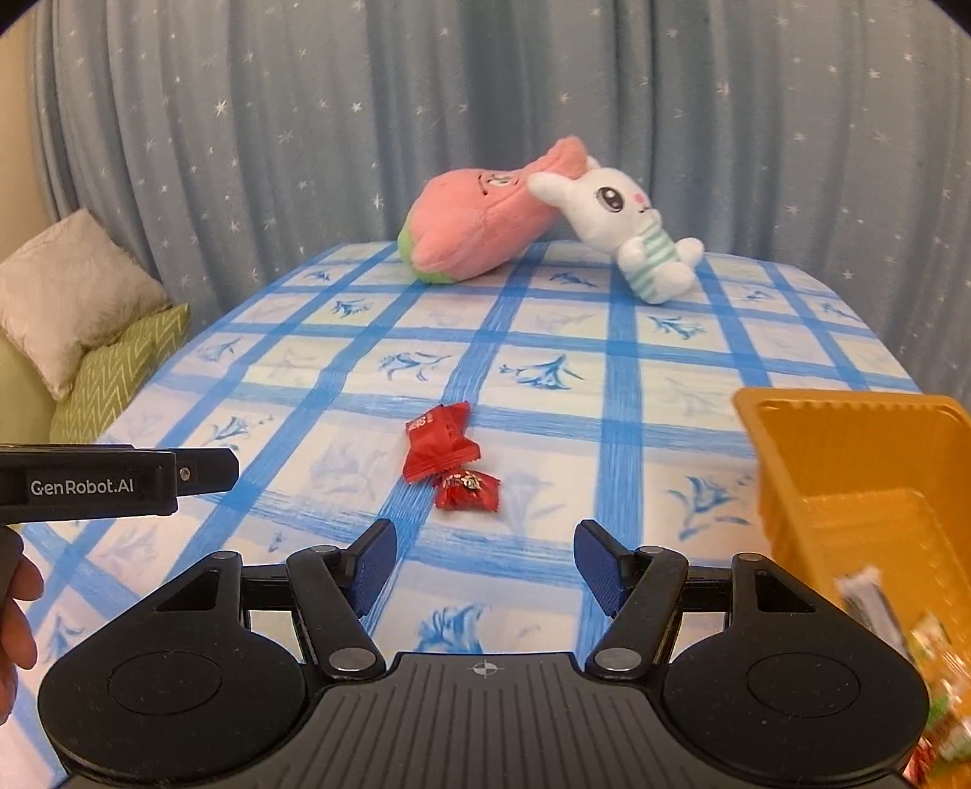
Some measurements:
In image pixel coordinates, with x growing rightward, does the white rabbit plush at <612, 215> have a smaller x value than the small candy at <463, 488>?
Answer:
No
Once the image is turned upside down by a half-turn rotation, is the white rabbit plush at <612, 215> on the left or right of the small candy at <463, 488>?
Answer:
Left
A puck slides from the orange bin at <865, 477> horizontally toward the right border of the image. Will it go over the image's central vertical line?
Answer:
No
